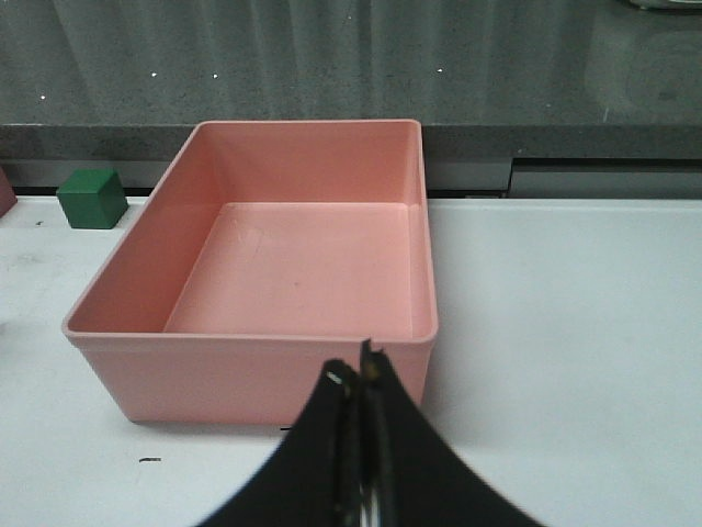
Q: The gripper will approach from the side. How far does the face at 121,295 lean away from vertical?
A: 3°
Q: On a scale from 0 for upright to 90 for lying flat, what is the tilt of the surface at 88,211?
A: 1°
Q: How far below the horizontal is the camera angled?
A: 39°
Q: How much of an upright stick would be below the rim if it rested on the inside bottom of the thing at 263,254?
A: 10 centimeters
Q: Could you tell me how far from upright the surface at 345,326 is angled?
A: 90°
